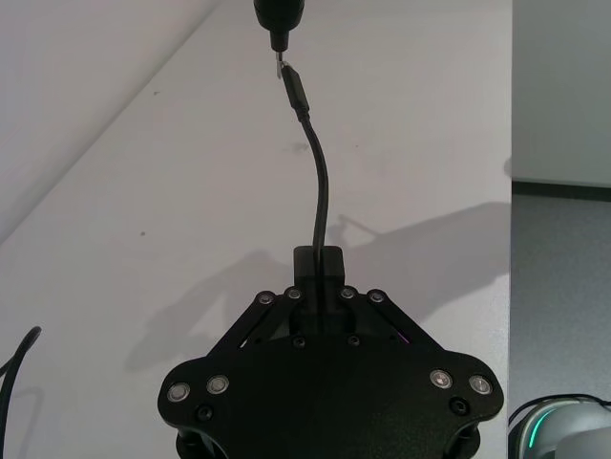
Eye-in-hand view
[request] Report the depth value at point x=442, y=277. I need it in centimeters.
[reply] 29.3 cm
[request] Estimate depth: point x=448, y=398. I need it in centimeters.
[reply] 10.4 cm
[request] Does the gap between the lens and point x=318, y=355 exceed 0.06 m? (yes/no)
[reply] Yes
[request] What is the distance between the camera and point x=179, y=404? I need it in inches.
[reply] 4.1 in
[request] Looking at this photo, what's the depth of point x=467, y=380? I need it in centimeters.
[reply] 11.0 cm
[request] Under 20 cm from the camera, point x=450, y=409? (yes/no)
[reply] Yes
